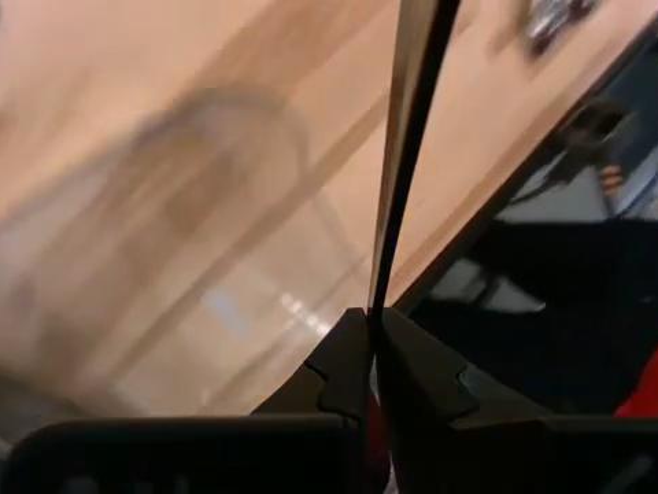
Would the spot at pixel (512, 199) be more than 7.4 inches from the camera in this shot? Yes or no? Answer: yes
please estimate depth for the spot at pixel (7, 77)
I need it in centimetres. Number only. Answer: 20.6
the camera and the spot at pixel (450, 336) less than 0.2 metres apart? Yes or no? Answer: no
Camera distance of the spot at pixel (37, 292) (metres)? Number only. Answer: 0.243
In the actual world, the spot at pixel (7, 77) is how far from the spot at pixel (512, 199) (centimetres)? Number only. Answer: 37.4
